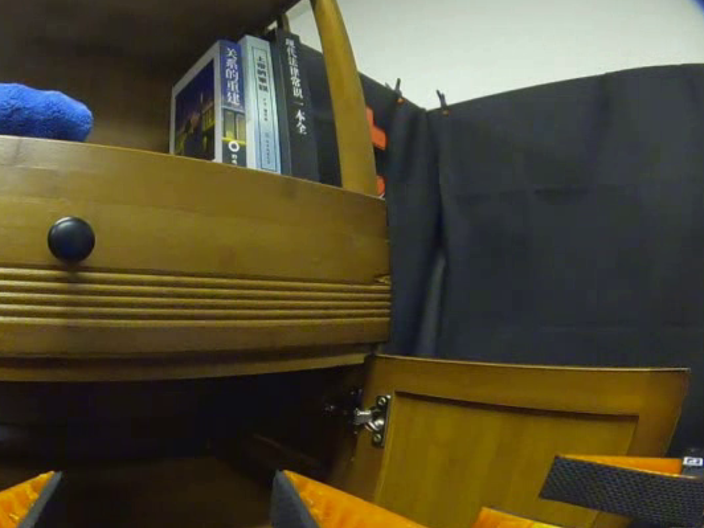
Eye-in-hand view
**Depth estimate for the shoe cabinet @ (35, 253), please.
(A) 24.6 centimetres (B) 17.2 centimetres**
(B)

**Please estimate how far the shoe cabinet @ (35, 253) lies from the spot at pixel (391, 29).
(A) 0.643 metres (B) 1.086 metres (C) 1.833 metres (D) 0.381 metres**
(C)

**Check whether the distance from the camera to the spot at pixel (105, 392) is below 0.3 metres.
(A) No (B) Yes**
(A)

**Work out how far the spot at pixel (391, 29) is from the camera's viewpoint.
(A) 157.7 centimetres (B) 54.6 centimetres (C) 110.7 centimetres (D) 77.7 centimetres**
(A)

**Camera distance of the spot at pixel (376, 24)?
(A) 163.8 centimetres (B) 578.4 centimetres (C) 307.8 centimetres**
(A)

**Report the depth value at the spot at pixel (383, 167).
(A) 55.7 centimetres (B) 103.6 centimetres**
(B)

